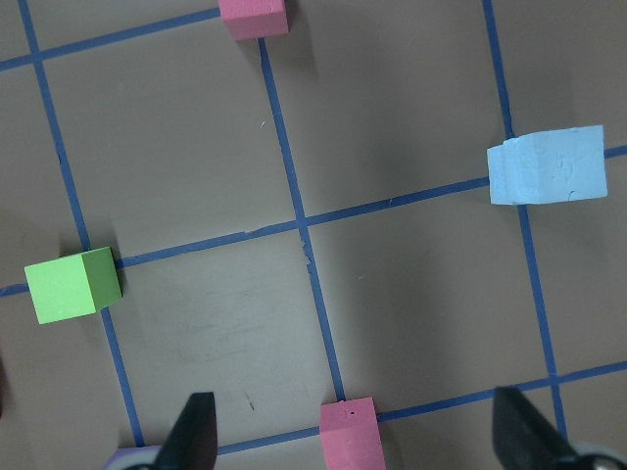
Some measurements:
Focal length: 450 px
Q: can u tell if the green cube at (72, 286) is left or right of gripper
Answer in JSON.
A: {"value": "left"}
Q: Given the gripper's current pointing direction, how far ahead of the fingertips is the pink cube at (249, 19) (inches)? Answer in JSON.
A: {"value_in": 12.0}
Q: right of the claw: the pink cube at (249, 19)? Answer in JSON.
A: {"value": false}
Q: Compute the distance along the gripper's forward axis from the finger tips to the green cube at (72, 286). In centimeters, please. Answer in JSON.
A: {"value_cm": 29.1}
